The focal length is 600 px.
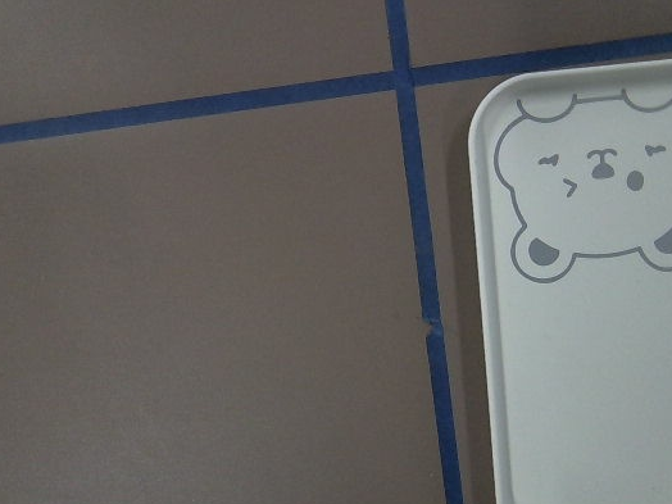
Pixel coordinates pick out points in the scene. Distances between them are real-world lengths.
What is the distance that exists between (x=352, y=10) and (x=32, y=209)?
0.207 metres

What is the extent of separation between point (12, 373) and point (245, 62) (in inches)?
8.75

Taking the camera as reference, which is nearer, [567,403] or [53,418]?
[567,403]

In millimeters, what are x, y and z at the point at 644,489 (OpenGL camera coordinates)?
(174, -134, -331)

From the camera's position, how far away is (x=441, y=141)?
31.9 centimetres

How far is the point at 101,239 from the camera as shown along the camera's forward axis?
33.7 cm

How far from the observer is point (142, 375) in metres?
0.345

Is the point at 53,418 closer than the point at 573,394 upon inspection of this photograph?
No

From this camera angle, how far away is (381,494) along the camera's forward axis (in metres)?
0.344

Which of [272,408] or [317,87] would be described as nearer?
[317,87]

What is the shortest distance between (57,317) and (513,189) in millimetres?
265

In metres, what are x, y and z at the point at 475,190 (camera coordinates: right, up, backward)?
(0.073, 0.032, -0.309)

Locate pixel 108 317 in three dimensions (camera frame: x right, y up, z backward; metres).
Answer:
(-0.129, -0.037, -0.342)

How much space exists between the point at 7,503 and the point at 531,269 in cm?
33.4

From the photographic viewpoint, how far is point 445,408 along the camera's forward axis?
0.335m

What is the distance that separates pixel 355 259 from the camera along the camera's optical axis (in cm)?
32.9

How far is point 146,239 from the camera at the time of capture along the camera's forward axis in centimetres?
33.6

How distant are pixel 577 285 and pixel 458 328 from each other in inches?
2.71

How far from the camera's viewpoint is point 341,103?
1.050 ft

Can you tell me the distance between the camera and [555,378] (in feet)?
1.074

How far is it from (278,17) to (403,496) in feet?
0.904
